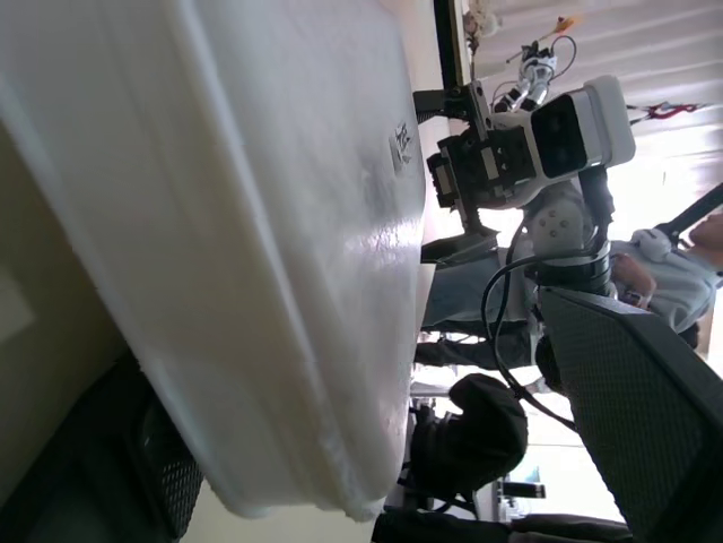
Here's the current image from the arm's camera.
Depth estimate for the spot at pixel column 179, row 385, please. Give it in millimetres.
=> 60
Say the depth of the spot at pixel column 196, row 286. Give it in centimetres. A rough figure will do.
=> 6
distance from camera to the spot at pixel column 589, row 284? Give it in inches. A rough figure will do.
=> 13
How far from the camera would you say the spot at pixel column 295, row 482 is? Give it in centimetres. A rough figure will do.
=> 7
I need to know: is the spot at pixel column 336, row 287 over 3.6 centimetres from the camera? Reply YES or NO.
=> YES.
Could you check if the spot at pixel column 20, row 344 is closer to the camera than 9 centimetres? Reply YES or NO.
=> YES.
